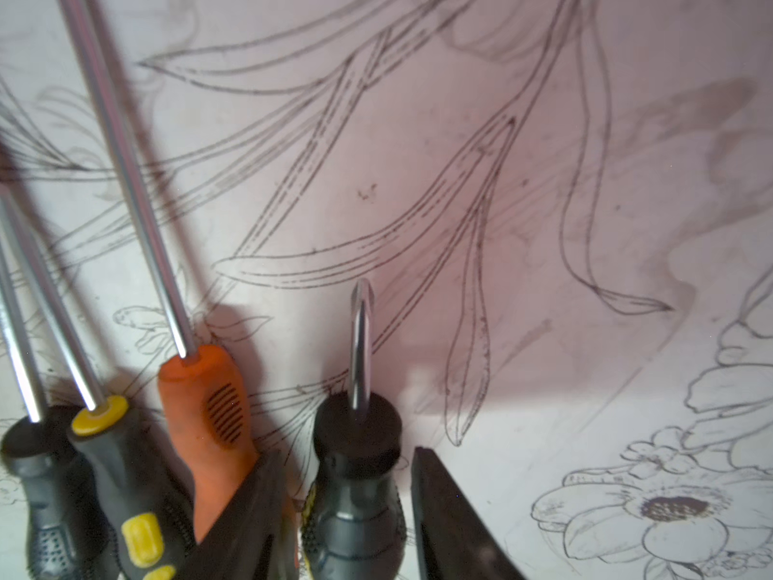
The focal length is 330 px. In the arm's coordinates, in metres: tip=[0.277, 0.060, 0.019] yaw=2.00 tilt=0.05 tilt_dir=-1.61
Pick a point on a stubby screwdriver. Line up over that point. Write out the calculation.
Stubby screwdriver: at (355, 502)
Where the gripper would land: (349, 470)
Error right in the picture ≈ 0.001 m
Error up in the picture ≈ -0.002 m
Picture right, in the arm's axes = (cos(yaw), sin(yaw)) = (cos(2.00), sin(2.00)) = (-0.416, 0.909)
Picture up, in the arm's axes = (-sin(yaw), cos(yaw)) = (-0.909, -0.416)
Move = error right × picture right + error up × picture up = 0.001 × (-0.416, 0.909) + (-0.002) × (-0.909, -0.416) = (0.001, 0.002) m
New position = tip + move = (0.277, 0.060) + (0.001, 0.002) = (0.278, 0.062) m
Length of the move = √(0.001² + 0.002²) = 0.002 m
Lined up already (within 0.02 m)? 0.002 < 0.02, so yes
